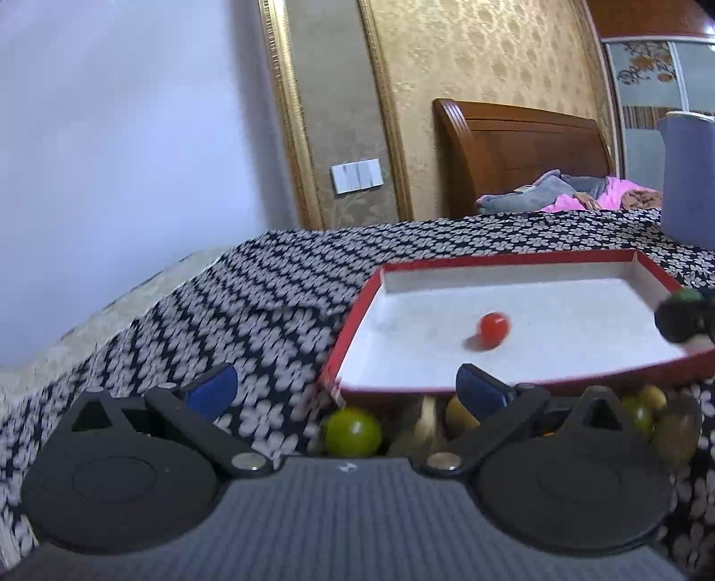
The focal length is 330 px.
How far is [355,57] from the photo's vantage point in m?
0.922

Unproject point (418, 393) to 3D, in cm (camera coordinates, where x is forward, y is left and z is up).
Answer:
(18.5, -4.2, -6.4)

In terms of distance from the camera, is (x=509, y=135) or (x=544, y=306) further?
(x=509, y=135)

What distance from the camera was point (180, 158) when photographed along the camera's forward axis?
82.1cm

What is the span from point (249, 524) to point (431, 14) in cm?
160.2

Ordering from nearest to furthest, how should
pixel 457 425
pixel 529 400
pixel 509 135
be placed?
pixel 529 400
pixel 457 425
pixel 509 135

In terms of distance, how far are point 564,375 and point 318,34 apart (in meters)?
1.112

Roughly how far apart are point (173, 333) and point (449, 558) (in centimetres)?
41.5

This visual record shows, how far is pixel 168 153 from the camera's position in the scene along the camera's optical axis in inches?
31.28

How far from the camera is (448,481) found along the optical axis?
5.4cm

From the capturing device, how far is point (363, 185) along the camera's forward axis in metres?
1.040

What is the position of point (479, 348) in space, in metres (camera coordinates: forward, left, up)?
(0.255, -0.109, -0.052)

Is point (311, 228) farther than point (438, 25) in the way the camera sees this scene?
No

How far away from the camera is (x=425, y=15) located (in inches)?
40.68

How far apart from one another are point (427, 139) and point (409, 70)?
11.32 inches

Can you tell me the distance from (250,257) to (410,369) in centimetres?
47.9

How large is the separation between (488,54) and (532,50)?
20.29 inches

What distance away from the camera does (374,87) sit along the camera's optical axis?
978 millimetres

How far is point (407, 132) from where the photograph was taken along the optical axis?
112.1cm

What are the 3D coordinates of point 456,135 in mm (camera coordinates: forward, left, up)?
(1122, -414, 563)

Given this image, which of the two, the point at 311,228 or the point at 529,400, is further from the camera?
the point at 311,228

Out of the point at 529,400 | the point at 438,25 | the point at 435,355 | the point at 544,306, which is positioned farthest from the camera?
the point at 438,25

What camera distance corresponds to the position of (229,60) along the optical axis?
81.9 cm
